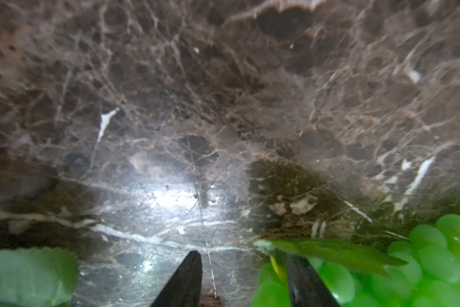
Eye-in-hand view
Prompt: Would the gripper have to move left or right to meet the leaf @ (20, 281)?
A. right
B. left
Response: B

